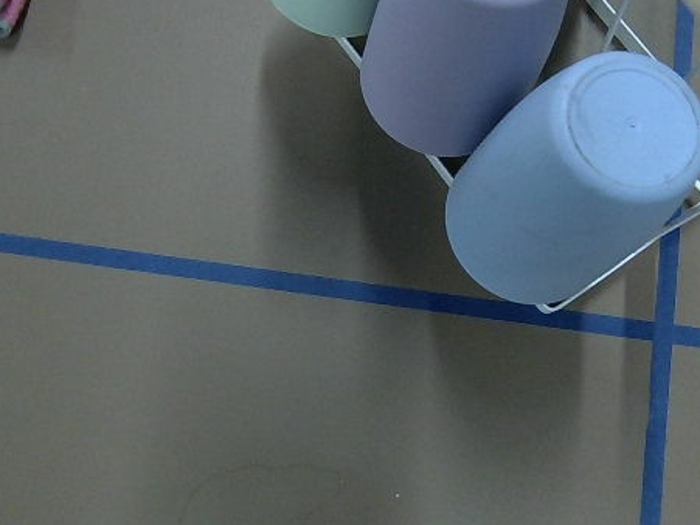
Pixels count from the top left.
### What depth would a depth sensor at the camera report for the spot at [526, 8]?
Approximately 232 mm

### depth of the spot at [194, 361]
Approximately 376 mm

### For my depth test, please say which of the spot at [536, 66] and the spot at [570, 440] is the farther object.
The spot at [570, 440]

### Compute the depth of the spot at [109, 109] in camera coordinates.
Approximately 401 mm

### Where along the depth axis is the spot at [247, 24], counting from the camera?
Approximately 404 mm

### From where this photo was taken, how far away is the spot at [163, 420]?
Approximately 372 mm

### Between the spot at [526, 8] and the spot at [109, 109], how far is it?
Approximately 255 mm

